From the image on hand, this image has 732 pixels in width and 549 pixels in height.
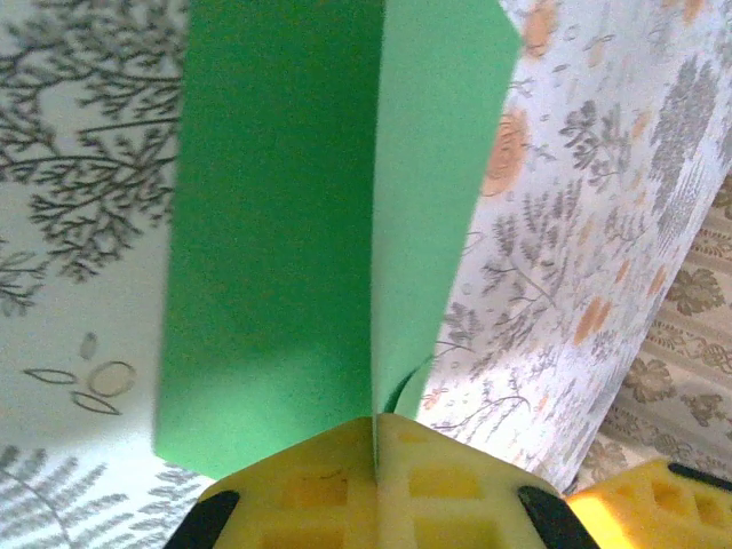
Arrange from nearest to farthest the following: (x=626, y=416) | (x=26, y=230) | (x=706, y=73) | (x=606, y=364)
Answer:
(x=26, y=230) < (x=706, y=73) < (x=606, y=364) < (x=626, y=416)

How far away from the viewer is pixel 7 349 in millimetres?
66

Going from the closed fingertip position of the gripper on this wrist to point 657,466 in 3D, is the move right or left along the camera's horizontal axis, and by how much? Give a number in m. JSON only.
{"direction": "right", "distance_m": 0.095}

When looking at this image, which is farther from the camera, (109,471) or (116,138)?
(109,471)

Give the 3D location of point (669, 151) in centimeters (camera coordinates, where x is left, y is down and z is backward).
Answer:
(-20.8, -8.6, -30.6)

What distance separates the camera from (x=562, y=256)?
0.748 feet

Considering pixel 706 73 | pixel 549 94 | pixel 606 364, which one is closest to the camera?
pixel 549 94

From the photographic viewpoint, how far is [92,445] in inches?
3.22

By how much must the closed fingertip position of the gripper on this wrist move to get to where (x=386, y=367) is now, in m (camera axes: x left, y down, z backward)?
(-0.003, -0.004, -0.051)

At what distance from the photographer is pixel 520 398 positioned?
0.275m

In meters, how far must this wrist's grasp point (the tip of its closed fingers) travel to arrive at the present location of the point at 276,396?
0.030

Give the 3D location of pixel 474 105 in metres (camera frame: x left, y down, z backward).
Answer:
(-0.029, -0.048, -0.125)

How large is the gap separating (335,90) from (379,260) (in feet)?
0.151

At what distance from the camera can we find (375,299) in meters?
0.126

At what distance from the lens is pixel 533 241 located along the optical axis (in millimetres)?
193

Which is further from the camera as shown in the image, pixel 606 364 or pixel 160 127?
pixel 606 364

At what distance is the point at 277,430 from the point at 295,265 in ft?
0.151

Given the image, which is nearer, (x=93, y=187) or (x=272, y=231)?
(x=93, y=187)

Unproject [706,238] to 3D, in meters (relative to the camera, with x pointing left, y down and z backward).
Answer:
(-0.461, -0.050, -0.604)

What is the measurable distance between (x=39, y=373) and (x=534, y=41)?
0.489 ft

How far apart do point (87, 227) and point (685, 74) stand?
1.057 feet

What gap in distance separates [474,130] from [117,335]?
105 mm

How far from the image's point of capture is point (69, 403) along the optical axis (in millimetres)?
76

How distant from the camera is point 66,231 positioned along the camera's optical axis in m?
0.066

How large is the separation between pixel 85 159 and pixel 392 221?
72 millimetres

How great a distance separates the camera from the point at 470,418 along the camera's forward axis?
0.223 metres

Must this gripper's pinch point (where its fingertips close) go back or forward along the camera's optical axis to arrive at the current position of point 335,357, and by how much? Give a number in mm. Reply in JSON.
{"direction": "forward", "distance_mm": 24}
